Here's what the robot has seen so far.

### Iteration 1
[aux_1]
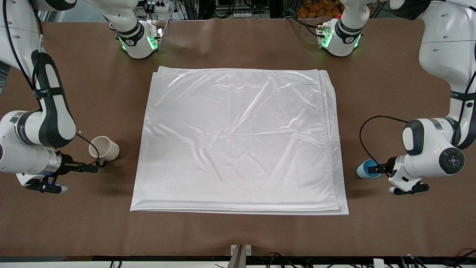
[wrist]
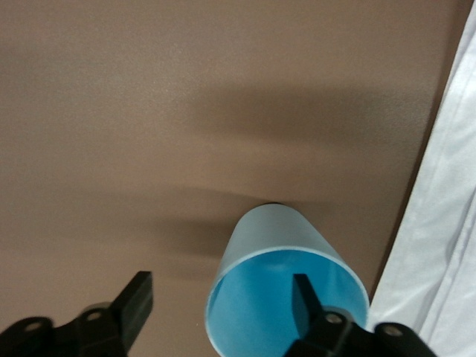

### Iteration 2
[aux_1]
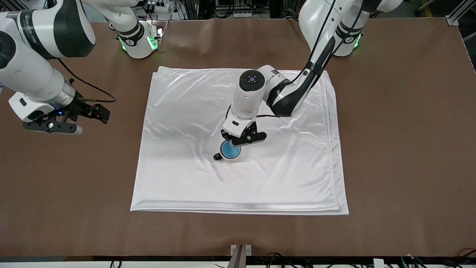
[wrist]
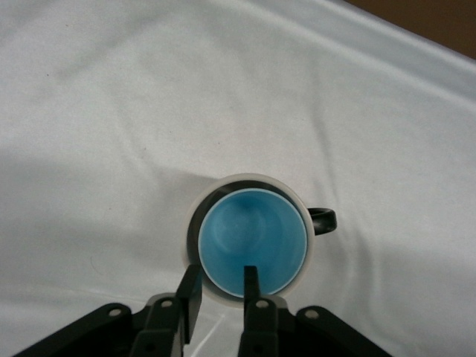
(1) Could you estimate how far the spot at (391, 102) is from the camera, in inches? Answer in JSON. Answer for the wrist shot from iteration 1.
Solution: {"value_in": 7.3}
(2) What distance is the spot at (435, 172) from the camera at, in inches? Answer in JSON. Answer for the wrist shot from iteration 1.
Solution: {"value_in": 7.6}
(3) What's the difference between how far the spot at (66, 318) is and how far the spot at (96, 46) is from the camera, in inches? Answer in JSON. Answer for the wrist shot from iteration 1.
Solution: {"value_in": 2.2}
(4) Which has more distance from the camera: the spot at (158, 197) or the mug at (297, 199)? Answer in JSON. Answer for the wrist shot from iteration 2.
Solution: {"value": "spot at (158, 197)"}
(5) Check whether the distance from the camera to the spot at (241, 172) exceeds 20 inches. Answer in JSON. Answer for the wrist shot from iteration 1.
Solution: {"value": false}
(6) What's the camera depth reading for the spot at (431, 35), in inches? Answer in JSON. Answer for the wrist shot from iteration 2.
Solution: {"value_in": 12.6}
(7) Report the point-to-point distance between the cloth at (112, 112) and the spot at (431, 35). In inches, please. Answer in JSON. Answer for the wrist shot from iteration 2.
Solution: {"value_in": 13.8}
